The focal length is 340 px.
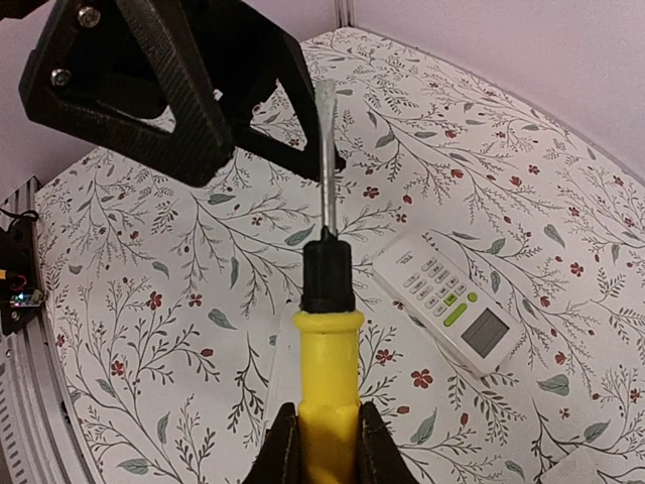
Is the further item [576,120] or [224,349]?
[576,120]

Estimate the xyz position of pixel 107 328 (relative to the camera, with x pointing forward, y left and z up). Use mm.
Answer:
(291, 218, -88)

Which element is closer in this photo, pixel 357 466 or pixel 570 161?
pixel 357 466

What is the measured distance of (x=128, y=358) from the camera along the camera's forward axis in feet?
0.90

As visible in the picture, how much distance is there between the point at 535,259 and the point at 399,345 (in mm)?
165

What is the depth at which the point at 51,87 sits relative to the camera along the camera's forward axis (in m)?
0.07

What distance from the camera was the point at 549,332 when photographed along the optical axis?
25.4 cm

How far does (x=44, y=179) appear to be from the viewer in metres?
0.48

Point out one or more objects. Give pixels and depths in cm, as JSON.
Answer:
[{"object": "screwdriver", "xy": [328, 343], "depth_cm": 8.2}]

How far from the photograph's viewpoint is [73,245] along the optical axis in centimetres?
35.8

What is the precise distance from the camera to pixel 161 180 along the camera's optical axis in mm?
406

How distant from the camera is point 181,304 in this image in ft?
0.99

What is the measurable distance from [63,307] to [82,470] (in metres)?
0.18

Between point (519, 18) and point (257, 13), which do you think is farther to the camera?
point (519, 18)

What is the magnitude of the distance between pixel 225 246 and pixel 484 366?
262mm

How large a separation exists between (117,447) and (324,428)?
26.6 centimetres

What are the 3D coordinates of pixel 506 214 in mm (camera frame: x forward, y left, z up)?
(331, -194, 28)

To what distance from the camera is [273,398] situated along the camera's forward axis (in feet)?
0.82
